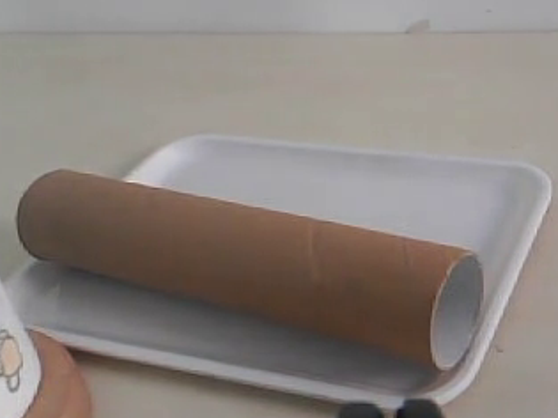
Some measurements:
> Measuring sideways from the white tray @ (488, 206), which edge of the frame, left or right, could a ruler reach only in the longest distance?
left
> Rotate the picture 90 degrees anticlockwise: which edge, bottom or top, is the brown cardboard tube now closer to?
top
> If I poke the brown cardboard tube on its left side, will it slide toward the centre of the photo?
no
